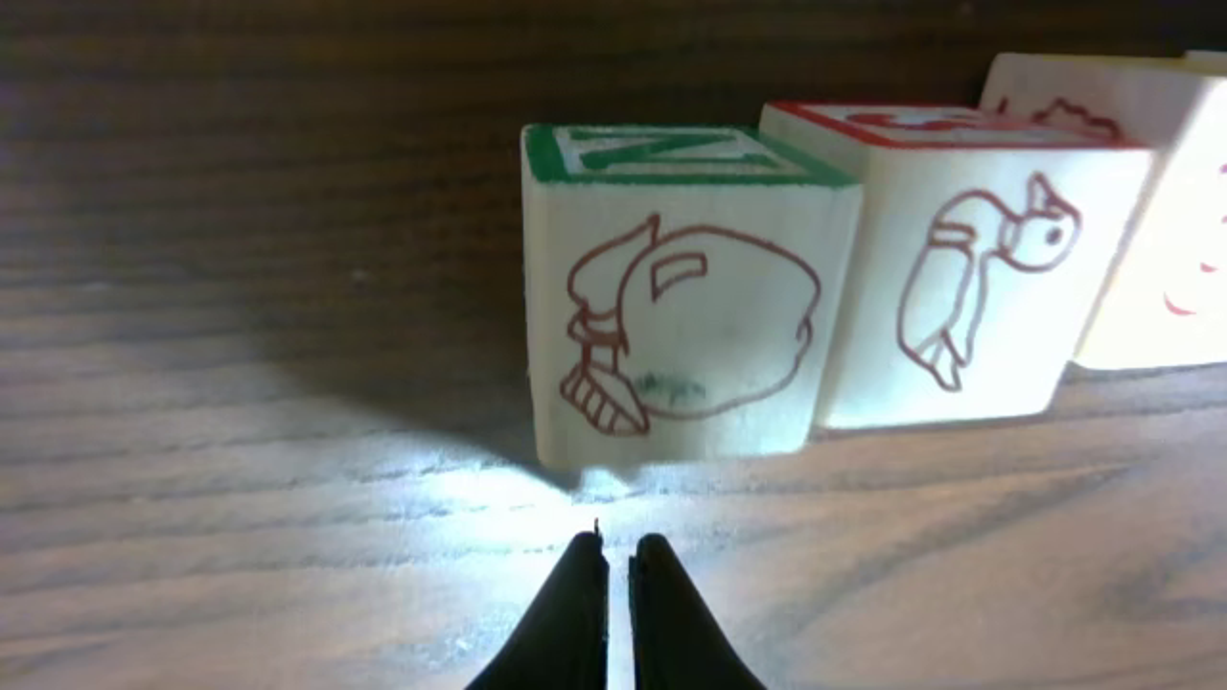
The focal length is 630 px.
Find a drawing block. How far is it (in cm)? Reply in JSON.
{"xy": [693, 221], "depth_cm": 5.2}
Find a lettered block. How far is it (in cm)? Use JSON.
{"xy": [999, 194], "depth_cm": 5.8}
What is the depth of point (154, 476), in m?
0.091
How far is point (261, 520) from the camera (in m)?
0.098
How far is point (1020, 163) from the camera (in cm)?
5.7
